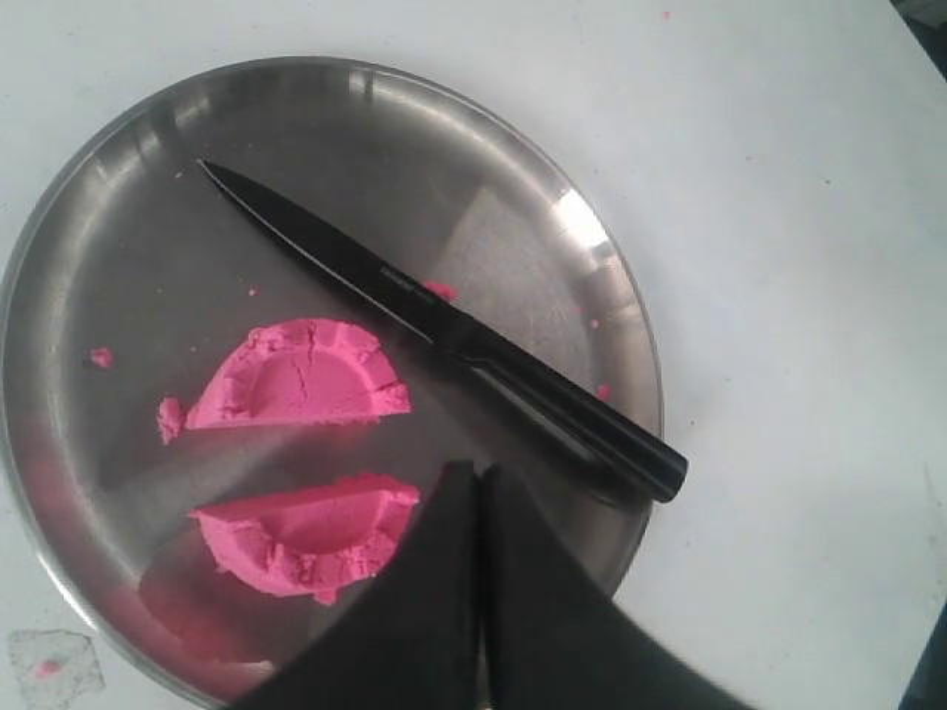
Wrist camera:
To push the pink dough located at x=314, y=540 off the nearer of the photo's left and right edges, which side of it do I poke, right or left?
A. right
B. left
A
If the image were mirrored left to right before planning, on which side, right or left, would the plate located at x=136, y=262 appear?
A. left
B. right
B
